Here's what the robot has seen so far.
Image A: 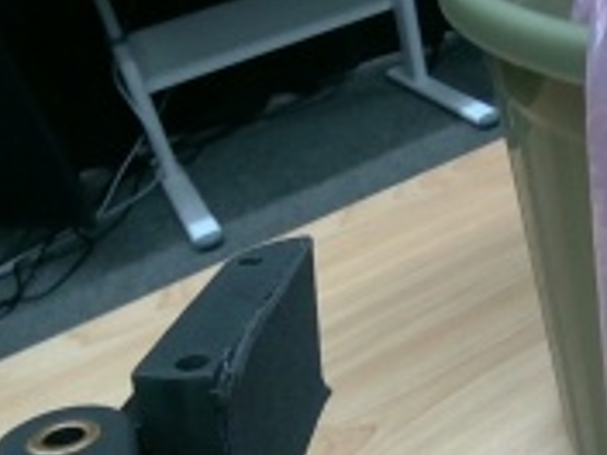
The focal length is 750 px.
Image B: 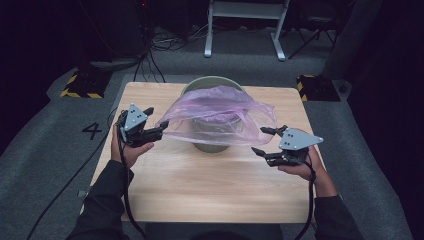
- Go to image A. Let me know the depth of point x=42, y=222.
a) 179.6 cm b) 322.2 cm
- a
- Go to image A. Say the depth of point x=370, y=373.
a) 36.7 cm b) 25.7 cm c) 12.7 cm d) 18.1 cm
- a
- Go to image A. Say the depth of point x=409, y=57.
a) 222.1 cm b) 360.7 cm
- a
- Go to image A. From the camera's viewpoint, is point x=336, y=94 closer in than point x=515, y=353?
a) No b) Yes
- a
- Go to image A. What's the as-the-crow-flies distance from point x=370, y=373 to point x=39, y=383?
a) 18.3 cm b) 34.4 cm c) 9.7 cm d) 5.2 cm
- a
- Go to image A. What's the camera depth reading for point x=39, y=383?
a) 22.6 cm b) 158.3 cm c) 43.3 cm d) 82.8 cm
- c
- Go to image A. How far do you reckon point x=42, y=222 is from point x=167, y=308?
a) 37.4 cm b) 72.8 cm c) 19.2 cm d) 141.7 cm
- d
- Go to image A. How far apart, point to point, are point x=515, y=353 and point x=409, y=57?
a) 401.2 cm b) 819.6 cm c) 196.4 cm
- c
